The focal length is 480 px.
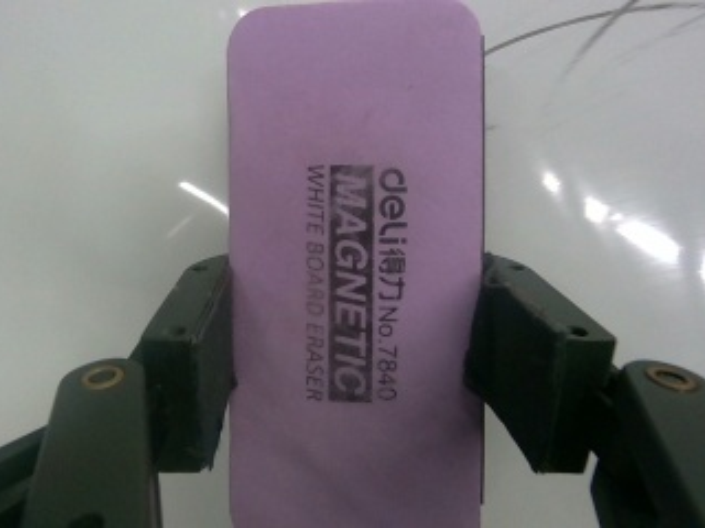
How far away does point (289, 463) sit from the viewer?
0.097m

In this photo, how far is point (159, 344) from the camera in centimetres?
6.7

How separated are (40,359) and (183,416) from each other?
112 mm

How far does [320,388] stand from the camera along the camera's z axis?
0.096m

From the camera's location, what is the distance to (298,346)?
95 mm

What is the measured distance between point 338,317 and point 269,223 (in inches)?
0.90

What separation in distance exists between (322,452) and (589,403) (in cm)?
5.1

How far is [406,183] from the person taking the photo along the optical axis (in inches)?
3.60

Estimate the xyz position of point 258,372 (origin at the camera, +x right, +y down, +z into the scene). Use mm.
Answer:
(-19, 22, 95)

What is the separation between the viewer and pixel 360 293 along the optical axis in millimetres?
94

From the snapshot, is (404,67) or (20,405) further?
(20,405)

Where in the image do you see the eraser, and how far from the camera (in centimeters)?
(355,265), 9.3 centimeters

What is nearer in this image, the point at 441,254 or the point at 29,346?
the point at 441,254

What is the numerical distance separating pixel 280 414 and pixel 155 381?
0.113ft

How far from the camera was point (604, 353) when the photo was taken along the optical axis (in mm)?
71

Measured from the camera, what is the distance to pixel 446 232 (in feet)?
0.304

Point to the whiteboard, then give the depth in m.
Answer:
(9, 166), 0.151 m

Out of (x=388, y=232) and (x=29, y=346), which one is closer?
(x=388, y=232)

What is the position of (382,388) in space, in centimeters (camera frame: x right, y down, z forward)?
(0.6, 2.5, 9.6)
